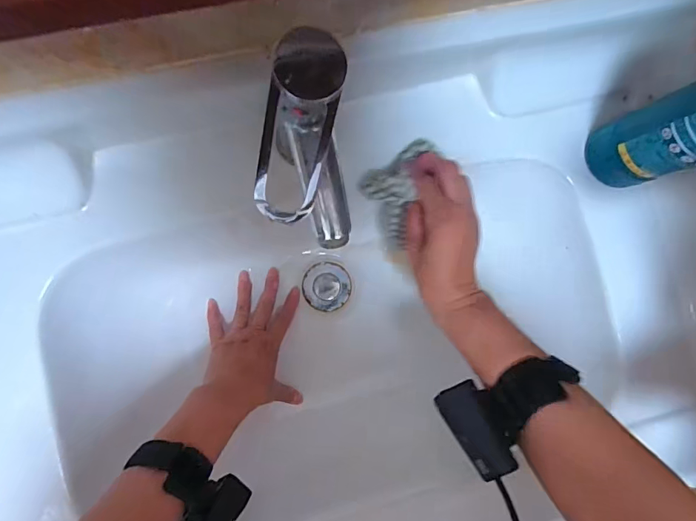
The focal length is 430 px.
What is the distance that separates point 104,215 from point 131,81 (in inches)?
5.40

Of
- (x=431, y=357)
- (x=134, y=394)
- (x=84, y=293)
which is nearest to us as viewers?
(x=84, y=293)

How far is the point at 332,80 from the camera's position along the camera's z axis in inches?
9.58

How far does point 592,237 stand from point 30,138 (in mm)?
531

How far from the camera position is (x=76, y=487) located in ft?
1.250

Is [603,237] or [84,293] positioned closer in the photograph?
[84,293]

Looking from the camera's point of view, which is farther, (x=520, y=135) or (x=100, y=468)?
(x=520, y=135)

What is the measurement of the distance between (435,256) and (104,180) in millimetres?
312

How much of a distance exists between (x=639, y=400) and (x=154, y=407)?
0.500 meters

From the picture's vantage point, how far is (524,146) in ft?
1.485

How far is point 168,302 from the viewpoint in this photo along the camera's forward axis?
46.5 centimetres

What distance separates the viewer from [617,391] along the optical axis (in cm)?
44.3

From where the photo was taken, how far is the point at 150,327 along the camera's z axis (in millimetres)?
449

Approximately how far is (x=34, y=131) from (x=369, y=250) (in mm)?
354

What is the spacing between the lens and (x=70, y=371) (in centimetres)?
38.2

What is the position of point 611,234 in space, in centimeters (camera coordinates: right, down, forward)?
(27.8, -2.8, 45.1)

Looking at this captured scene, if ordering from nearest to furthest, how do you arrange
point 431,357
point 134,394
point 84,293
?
point 84,293
point 134,394
point 431,357

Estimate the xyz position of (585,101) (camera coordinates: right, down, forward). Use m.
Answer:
(0.244, -0.163, 0.440)

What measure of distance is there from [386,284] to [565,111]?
10.65 inches

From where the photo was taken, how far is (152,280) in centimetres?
45.0

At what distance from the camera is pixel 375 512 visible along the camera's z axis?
425 millimetres

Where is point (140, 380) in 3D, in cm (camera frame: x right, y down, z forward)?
(-21.2, 12.2, 43.7)

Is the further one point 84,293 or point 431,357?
point 431,357
